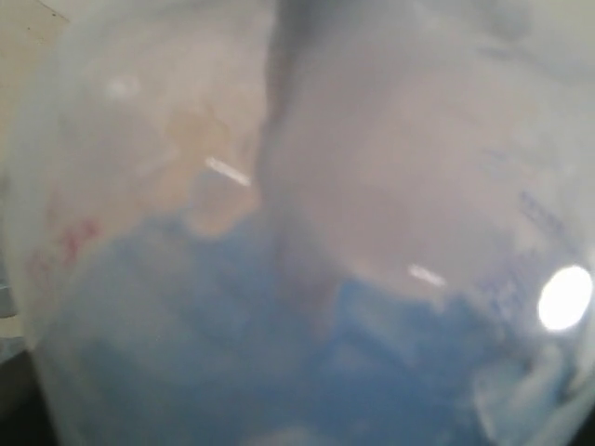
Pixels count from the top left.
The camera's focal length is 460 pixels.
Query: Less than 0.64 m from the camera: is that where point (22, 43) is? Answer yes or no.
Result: yes
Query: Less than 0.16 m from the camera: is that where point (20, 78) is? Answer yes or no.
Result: no
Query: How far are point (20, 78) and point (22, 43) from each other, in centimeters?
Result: Straight line: 5.1 cm.
